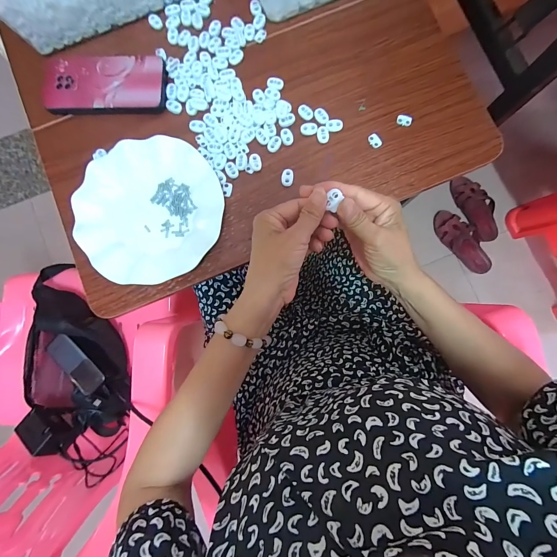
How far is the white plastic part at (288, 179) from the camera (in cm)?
37.9
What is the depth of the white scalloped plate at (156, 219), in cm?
36.7
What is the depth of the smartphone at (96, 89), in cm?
39.5
